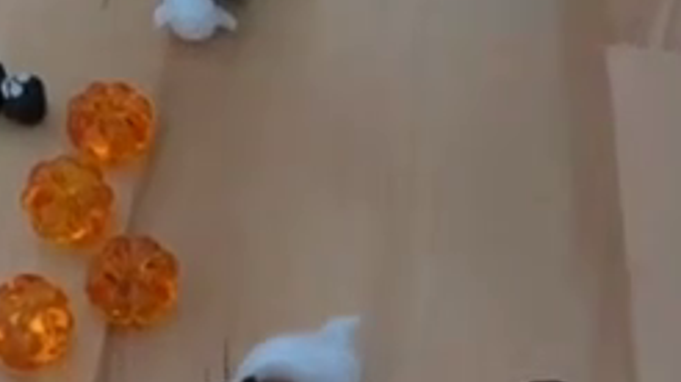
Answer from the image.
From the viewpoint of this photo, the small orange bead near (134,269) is 22.7 centimetres away.
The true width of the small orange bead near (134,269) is 2.3 centimetres.
